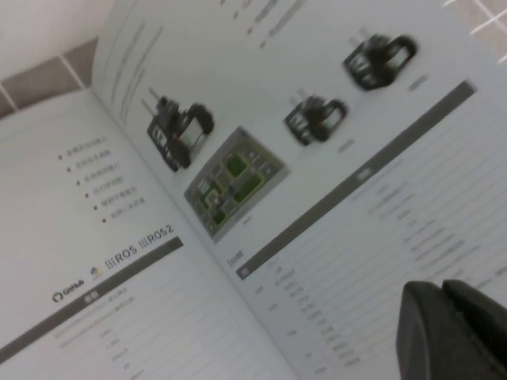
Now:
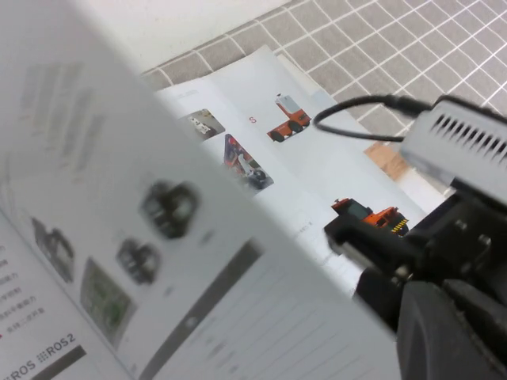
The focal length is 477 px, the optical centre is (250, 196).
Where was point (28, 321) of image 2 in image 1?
[130, 209]
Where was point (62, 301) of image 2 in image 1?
[161, 194]
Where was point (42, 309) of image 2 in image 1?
[143, 199]
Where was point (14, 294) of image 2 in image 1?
[117, 182]
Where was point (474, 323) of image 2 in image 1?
on the gripper
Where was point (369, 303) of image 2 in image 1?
moved
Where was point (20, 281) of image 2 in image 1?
[122, 171]
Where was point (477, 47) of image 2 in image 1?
out of view
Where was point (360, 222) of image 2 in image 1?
moved
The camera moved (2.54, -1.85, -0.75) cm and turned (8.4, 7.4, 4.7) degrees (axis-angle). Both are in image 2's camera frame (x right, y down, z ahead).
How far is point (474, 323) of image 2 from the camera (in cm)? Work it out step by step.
Same point in image 1: it moves with the camera, so can't triangulate
Depth by eye ~ 9.1 cm
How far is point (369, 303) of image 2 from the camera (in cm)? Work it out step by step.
Same point in image 1: it moved, so can't triangulate
Depth by eye ~ 22.5 cm
